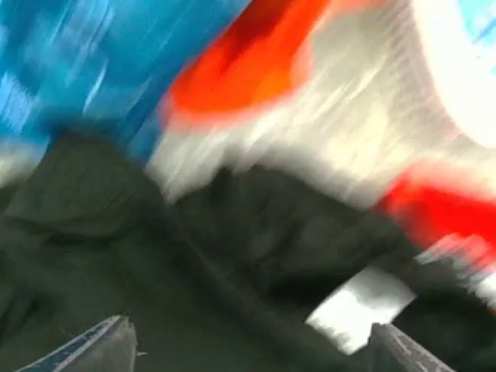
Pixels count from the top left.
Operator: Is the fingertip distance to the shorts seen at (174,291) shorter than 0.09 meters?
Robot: No.
